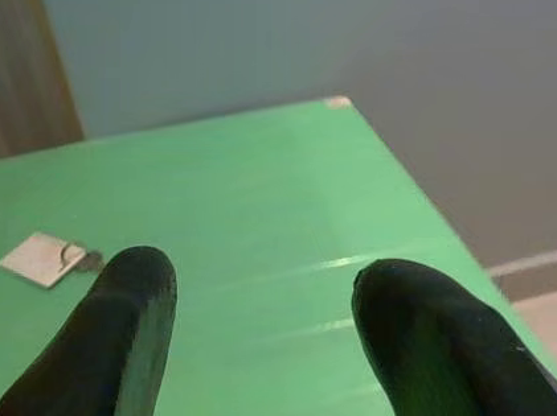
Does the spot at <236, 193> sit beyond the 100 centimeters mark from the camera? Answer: nope
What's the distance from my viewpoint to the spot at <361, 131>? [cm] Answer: ~65.2 centimeters
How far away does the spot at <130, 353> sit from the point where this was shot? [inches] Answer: ~2.6 inches
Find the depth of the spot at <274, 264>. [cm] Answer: ~47.3 centimeters
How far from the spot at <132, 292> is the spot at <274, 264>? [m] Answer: ~0.399 meters
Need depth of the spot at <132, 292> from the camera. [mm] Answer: ~76 millimeters
